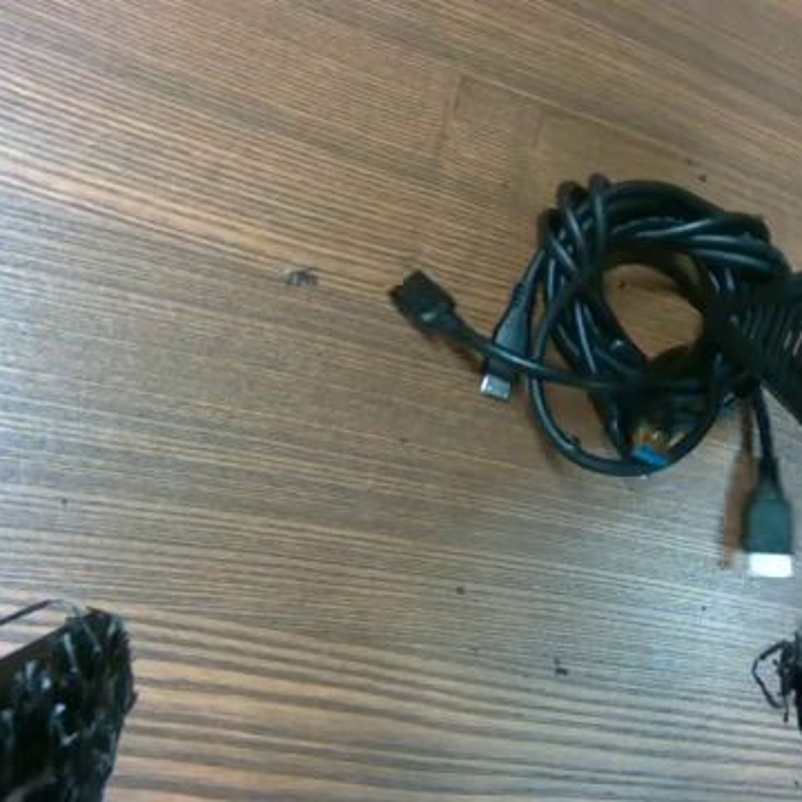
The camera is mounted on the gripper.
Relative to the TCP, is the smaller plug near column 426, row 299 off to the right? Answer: no
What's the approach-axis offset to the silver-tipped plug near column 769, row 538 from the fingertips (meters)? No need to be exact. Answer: 0.19
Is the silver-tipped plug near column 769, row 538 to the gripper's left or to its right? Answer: right
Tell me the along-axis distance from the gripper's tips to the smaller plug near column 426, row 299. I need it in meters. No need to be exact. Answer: 0.19
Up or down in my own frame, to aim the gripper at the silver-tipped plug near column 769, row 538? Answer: down
